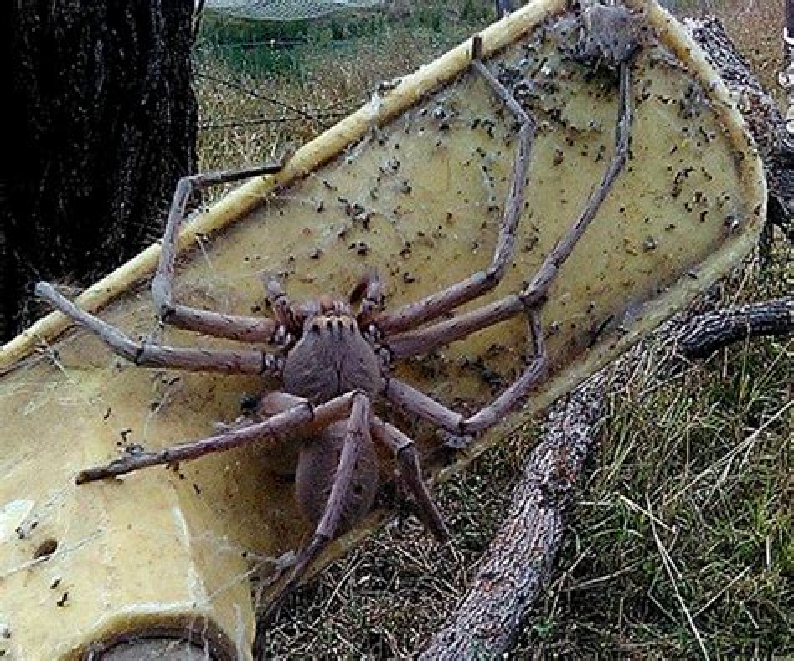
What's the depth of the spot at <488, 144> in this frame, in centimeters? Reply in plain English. Looks like 44.0 centimetres.
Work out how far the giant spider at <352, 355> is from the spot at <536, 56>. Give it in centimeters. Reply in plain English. Approximately 8.7 centimetres.
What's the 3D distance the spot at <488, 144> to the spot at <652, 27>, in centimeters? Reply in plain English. About 4.8 centimetres apart.
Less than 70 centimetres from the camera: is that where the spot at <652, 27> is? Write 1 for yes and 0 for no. 1
